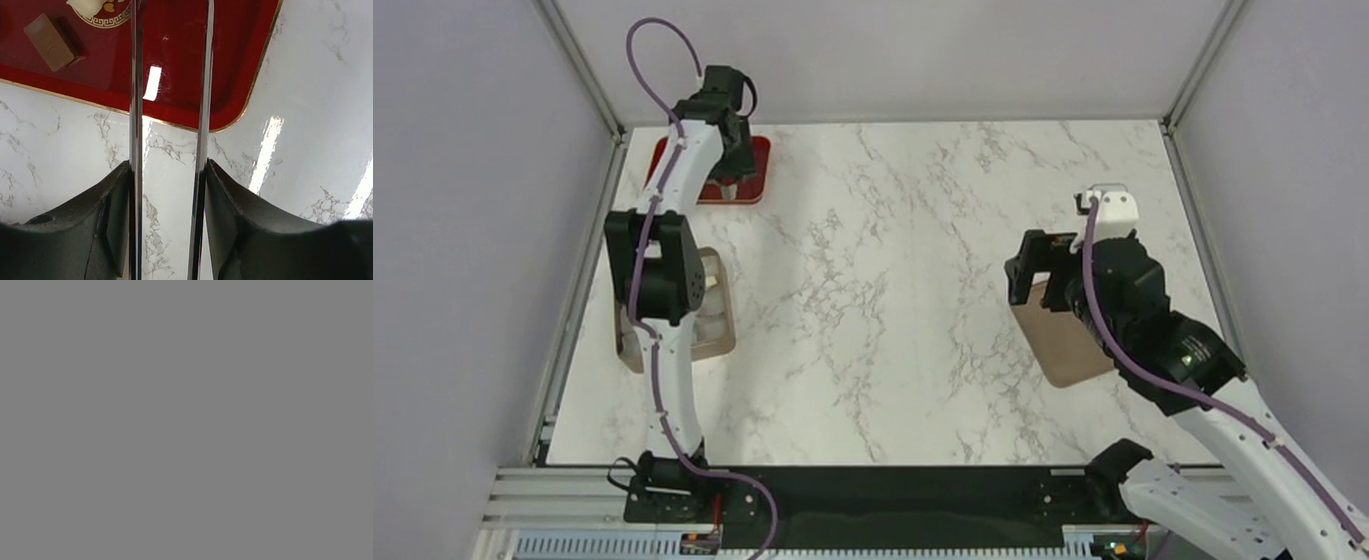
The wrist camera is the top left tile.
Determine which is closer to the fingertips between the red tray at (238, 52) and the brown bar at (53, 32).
red tray
